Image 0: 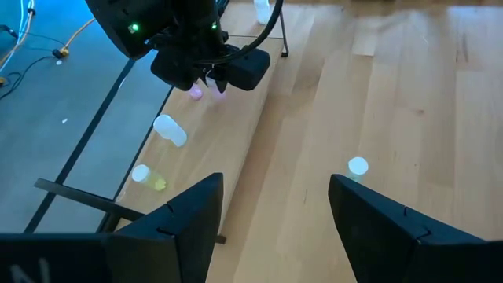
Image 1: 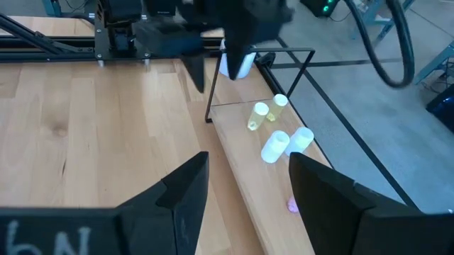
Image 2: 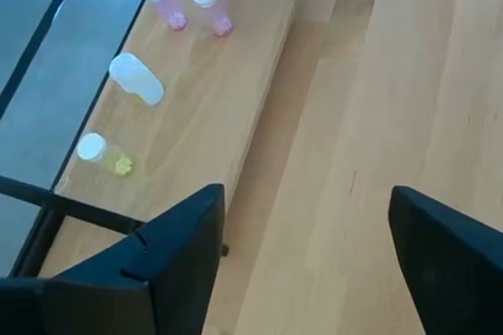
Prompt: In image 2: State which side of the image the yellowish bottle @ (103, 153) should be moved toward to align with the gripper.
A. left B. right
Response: B

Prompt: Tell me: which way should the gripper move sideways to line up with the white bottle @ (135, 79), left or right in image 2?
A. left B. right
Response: A

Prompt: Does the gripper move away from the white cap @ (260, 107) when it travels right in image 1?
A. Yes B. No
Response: B

